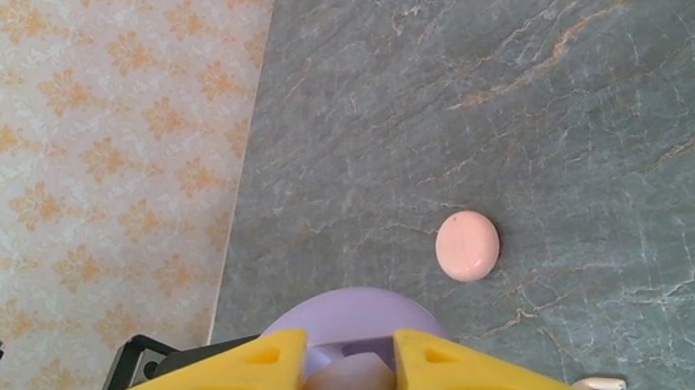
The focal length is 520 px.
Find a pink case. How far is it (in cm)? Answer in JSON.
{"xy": [467, 247], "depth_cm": 35.3}
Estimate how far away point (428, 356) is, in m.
0.08
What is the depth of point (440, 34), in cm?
44.6
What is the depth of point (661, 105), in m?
0.29
